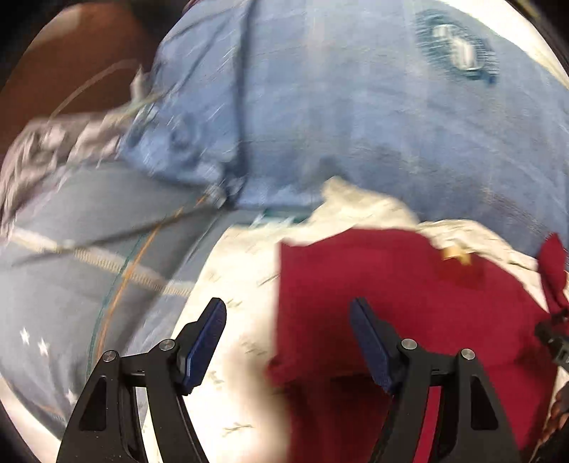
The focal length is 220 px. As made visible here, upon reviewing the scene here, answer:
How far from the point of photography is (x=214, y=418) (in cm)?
12.9

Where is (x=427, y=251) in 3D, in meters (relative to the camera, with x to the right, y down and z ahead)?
(0.172, 0.010, 0.229)

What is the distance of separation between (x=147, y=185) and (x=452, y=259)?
417mm

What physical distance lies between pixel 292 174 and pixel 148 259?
0.773 feet

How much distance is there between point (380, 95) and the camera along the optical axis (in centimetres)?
23.6

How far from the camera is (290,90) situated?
0.876 feet

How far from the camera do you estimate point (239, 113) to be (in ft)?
0.948

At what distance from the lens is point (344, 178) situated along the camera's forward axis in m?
0.299

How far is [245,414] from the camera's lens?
0.132 m

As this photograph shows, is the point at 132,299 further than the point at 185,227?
No

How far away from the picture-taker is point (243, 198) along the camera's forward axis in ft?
1.182

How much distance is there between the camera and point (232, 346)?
0.179 meters

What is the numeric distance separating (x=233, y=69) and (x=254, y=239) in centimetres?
26.4

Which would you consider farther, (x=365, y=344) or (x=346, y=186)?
(x=346, y=186)

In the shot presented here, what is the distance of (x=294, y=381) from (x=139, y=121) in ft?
1.329

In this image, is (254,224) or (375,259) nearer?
(375,259)

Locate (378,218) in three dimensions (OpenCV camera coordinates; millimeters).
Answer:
(131, -35, 293)
